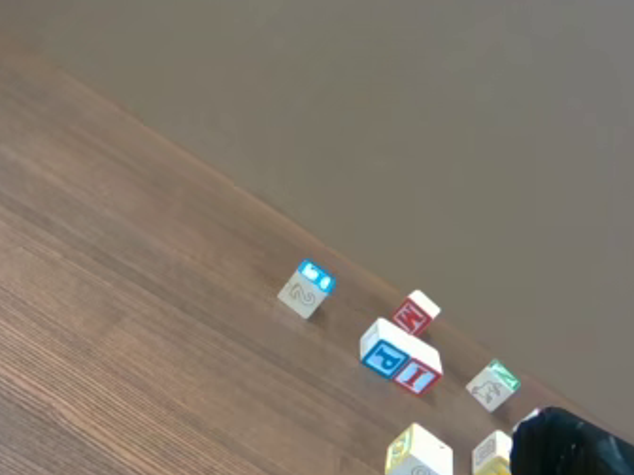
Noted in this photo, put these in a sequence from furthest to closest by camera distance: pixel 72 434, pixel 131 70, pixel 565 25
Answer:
pixel 131 70
pixel 565 25
pixel 72 434

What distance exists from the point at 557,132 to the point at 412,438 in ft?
1.06

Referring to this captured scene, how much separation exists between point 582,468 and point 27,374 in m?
0.27

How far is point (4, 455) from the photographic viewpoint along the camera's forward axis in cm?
25.1

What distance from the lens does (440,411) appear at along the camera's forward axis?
503 millimetres

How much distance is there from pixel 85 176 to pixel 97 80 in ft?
0.58

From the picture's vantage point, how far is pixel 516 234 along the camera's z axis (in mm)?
620

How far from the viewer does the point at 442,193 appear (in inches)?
23.98

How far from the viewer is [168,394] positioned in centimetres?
33.9

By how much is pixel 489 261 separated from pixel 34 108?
0.45 m

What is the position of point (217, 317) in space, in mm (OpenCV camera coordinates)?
(-70, 56, 425)

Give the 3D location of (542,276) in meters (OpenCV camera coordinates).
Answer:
(0.218, 0.038, 0.635)

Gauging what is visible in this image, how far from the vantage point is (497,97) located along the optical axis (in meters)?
0.57

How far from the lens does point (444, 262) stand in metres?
0.64

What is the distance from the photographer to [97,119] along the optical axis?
550 mm

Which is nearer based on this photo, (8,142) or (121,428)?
(121,428)

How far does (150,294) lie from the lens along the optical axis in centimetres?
39.8

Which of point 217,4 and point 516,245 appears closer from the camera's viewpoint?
point 217,4

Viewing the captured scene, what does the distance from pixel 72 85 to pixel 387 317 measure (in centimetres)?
37.9

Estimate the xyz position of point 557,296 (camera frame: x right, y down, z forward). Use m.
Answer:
(0.236, 0.059, 0.644)

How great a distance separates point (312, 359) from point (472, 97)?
0.28m

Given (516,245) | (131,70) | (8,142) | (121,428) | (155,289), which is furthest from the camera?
(516,245)

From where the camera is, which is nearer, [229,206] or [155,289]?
[155,289]
